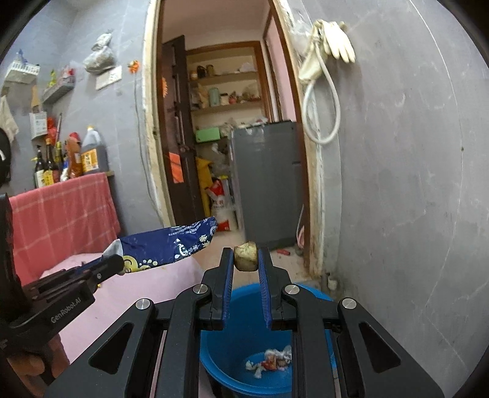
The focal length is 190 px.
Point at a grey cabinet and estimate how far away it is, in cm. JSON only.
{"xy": [266, 181], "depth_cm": 116.5}
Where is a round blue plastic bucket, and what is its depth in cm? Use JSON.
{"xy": [241, 331], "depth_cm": 38.8}
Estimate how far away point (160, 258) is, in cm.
18.7
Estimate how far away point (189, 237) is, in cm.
20.3
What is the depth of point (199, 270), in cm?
41.1
